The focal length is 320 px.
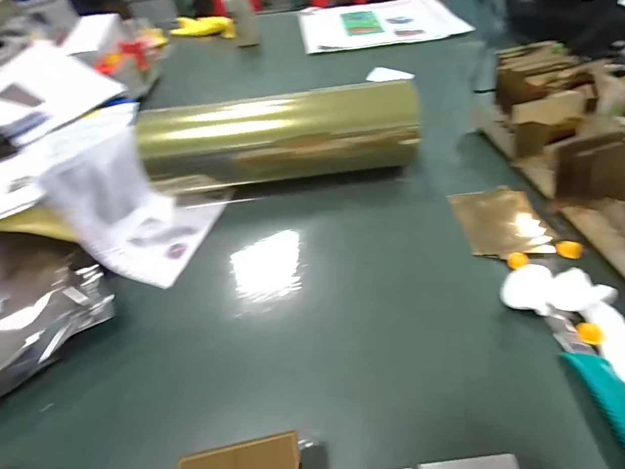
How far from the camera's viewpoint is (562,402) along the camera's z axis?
0.289 metres

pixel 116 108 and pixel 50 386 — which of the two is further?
pixel 116 108

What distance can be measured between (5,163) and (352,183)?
18.86 inches

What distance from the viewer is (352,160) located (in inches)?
19.23

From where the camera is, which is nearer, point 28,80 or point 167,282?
point 167,282

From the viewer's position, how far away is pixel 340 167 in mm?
494

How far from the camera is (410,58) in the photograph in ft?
2.281

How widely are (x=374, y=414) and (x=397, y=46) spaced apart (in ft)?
2.461

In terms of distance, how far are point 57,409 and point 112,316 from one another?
0.307ft

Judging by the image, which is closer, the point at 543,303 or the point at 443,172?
the point at 543,303

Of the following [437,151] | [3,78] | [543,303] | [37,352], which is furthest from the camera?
[3,78]

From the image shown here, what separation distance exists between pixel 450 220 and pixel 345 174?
0.170 meters

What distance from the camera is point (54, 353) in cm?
35.9

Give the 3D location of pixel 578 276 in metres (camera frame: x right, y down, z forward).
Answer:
(0.304, 0.048, 0.351)

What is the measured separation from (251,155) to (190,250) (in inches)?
6.26

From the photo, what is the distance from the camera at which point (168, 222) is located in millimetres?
468

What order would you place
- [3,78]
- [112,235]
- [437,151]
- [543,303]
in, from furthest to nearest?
[3,78]
[437,151]
[112,235]
[543,303]

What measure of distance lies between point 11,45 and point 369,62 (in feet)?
2.402

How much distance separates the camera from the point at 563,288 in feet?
1.133

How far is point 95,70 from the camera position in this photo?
1.931ft

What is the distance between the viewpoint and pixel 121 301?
376 mm

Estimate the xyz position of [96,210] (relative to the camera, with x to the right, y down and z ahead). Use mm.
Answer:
(-276, -32, 426)

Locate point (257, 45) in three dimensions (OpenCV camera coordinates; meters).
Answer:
(-0.133, -0.462, 0.771)
